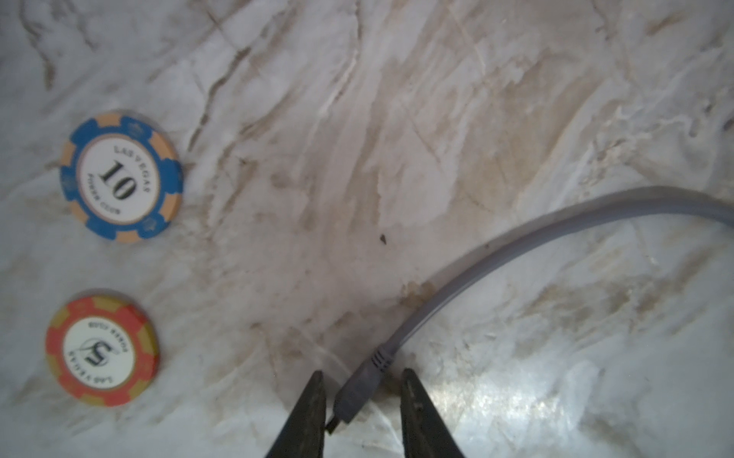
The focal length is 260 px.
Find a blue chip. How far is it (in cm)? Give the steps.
Location: (120, 166)
Opposite edges: (67, 142), (175, 214)
Apparent span = √((175 - 67)² + (214 - 142)²) = 130 px
True span ≈ 4.2 cm
Depth = focal length · true span / apparent span = 260 · 4.2 / 130 = 8.4 cm
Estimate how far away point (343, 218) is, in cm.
9.1
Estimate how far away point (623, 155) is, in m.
0.089
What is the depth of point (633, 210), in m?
0.090
